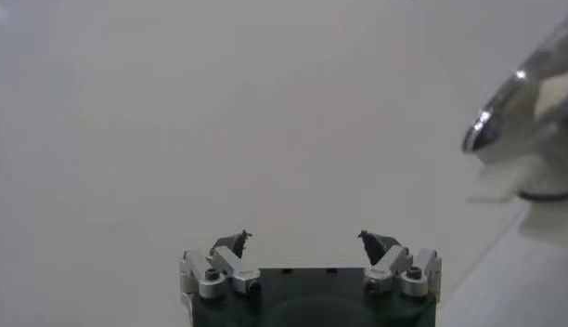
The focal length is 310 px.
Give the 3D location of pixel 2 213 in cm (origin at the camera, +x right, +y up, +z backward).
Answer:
(-62.8, -11.1, -68.1)

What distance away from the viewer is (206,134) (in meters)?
0.65

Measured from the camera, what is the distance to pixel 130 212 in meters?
0.65

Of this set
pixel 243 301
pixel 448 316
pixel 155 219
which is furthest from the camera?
pixel 155 219

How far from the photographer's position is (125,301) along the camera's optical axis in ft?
2.12

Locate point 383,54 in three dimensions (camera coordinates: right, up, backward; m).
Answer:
(0.209, 0.228, -0.637)

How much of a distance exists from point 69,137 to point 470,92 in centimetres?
85.9

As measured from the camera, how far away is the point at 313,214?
0.62m

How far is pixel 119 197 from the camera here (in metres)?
0.66

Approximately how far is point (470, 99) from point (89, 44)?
2.683 ft

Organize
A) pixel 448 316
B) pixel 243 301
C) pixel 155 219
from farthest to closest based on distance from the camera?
pixel 155 219 → pixel 448 316 → pixel 243 301

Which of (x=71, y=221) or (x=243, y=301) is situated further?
(x=71, y=221)

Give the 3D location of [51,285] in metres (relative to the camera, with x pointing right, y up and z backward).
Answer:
(-0.509, -0.267, -0.664)

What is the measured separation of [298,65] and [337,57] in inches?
3.25

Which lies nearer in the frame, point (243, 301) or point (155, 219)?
point (243, 301)

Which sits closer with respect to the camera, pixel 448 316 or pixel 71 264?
pixel 448 316

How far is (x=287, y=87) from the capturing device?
63.7 centimetres

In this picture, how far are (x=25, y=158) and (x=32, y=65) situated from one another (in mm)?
206

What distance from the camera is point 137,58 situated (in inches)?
26.10

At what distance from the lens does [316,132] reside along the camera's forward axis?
629mm

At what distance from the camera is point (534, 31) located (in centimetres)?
60.6

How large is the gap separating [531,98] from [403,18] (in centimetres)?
33.9

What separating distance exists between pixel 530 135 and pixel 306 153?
1.374 ft
